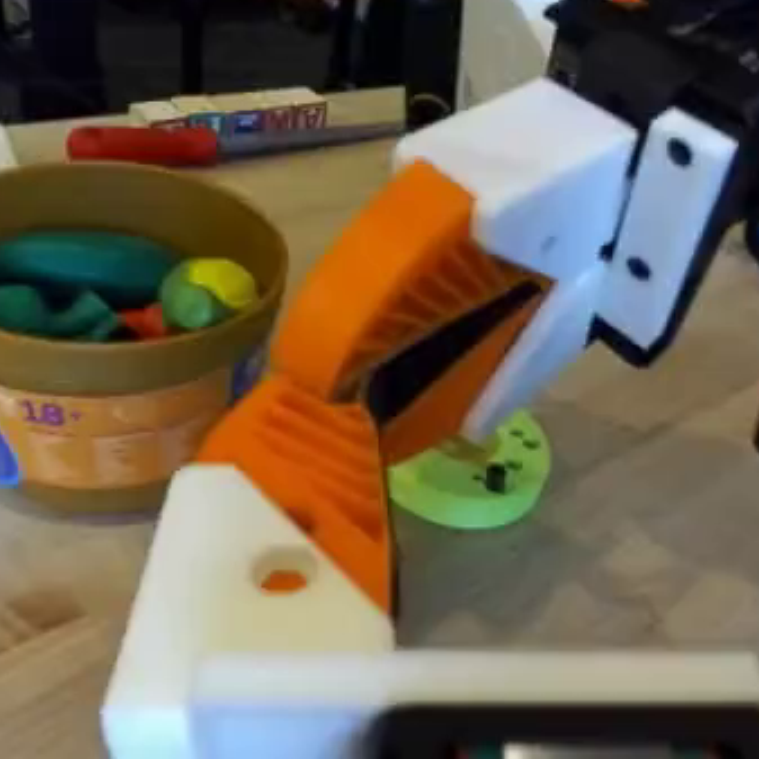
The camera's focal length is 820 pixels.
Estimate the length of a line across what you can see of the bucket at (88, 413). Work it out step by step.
Real size ≈ 15.4 cm
Edges: (95, 163), (95, 512)
Size in pixels = 512 - 163 = 349 px
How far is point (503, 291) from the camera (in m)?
0.21
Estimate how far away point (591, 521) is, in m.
0.39
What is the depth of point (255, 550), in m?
0.17
